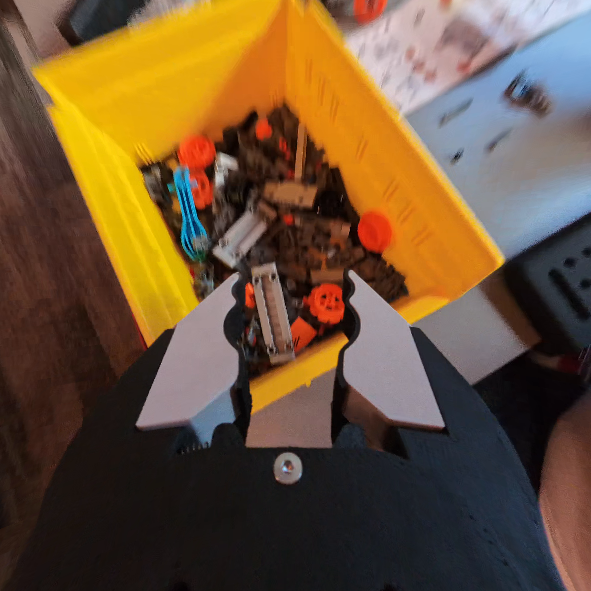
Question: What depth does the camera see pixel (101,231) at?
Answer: 15.9 cm

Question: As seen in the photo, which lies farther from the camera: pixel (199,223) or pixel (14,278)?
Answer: pixel (14,278)

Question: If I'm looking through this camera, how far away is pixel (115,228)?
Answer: 17.0 cm

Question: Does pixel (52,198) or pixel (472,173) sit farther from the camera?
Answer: pixel (52,198)

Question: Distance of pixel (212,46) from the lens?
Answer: 21.4 cm

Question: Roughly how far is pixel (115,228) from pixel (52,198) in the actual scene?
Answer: 130.8 cm

